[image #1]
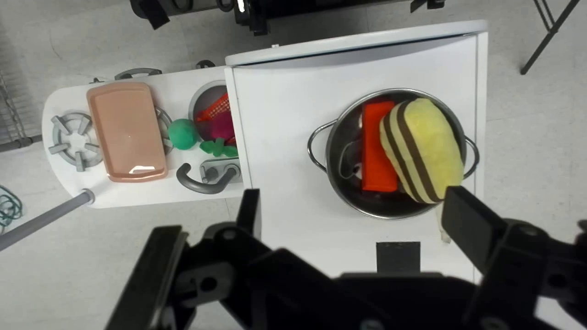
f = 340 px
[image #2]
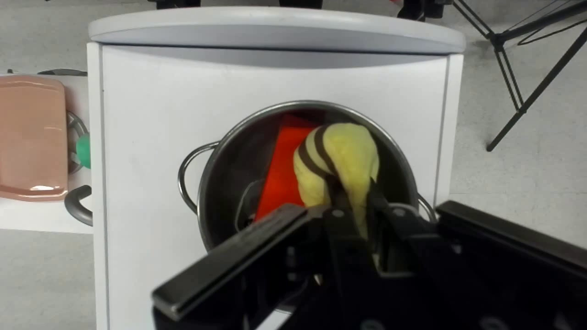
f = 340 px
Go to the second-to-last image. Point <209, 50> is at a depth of 115 centimeters.
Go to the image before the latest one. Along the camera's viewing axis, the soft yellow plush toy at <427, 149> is 27 centimeters out.
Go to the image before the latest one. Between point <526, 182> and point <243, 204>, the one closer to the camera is point <243, 204>.
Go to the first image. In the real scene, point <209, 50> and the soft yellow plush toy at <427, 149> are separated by 103 centimeters, point to point.
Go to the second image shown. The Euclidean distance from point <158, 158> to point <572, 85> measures 119 centimeters.
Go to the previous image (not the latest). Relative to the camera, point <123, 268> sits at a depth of 152 centimeters.
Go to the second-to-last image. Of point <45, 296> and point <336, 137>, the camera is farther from point <45, 296>.
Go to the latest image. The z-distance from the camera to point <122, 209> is 25 centimeters.
